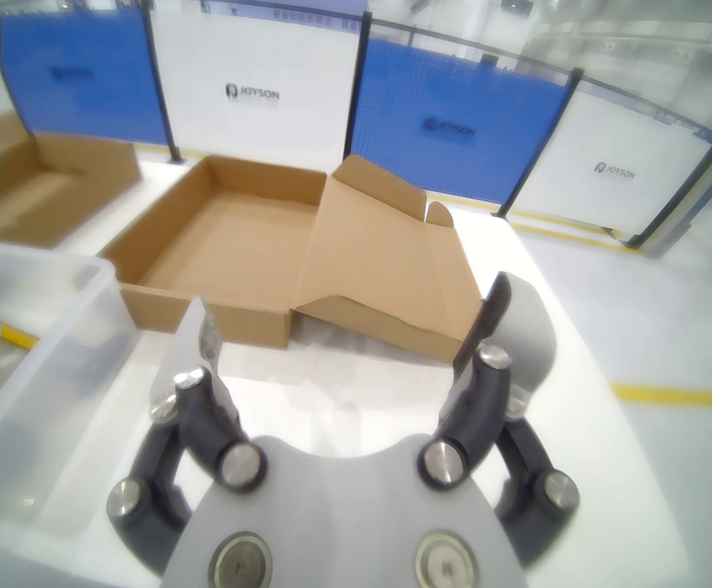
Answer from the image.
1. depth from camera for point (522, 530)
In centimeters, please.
5.9 centimeters.
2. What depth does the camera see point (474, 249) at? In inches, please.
19.7 inches.
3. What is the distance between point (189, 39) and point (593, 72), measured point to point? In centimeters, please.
286.3 centimeters.
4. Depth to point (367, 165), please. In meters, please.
0.472 meters.
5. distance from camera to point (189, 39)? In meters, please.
1.734 meters.
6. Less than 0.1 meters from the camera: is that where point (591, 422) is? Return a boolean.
False
